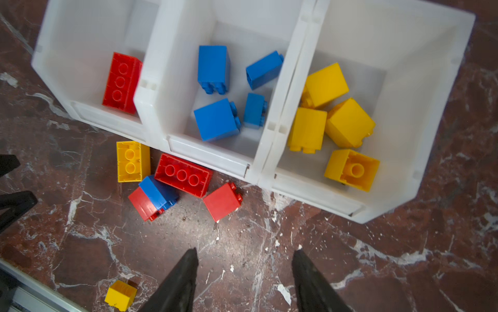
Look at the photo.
If a person nudged the blue lego located at (218, 121) into line with the gripper, toward which side of the image would they nudge it?
right
If someone slid the blue lego located at (218, 121) over to the red lego located at (177, 172), would it travel up or down in the frame?
down
gripper stays still: does the yellow brick located at (325, 86) need to go right to line up with it?
No
Relative to the yellow brick located at (325, 86), is the red lego located at (177, 172) up or down in the image?
down
Would a rightward motion of the gripper carry it away from the red lego located at (177, 172)?
Yes
